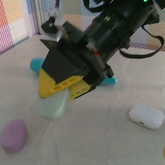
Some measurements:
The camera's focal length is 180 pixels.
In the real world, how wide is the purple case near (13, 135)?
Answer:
1.7 in
